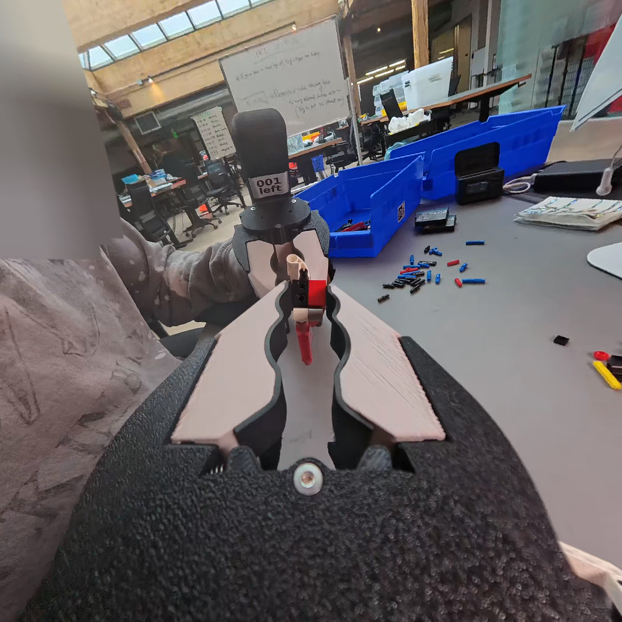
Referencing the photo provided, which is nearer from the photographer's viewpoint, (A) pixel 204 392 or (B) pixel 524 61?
(A) pixel 204 392

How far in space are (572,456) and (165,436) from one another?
0.220 m

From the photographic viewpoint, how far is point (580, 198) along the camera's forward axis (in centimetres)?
41.0

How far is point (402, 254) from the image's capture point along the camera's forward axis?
427 millimetres

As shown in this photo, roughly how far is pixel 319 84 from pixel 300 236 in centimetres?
246.8

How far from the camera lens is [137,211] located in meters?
3.053

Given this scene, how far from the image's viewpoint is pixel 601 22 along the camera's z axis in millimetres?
3108

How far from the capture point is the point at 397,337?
0.314 feet

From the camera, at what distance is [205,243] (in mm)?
3995

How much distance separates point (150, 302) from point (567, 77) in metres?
6.045

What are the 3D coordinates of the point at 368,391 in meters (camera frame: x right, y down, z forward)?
(0.016, 0.023, 0.075)

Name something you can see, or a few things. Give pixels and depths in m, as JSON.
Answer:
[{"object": "whiteboard", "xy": [286, 74], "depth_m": 1.990}]

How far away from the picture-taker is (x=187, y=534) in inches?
1.74

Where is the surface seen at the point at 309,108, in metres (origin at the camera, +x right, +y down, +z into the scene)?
(-0.009, -1.646, 2.116)

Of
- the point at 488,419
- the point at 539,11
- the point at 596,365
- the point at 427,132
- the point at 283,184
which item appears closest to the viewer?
the point at 488,419

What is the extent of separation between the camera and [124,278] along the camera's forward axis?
14.45 inches

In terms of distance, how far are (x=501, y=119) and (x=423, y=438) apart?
2.996 ft

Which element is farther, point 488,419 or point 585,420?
point 585,420
